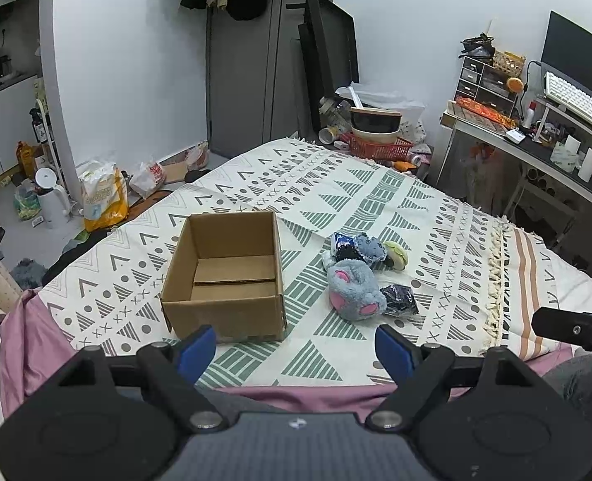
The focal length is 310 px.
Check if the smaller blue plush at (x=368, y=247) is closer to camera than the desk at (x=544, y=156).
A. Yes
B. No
A. Yes
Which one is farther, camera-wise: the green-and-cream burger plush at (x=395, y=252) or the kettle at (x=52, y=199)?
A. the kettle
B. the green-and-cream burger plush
A. the kettle
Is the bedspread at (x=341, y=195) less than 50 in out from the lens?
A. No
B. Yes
B. Yes
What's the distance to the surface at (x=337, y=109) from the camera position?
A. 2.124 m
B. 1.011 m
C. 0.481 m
B. 1.011 m
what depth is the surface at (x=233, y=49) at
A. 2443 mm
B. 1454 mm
B. 1454 mm
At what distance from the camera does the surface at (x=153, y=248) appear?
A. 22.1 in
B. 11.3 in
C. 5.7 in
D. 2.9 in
A. 22.1 in
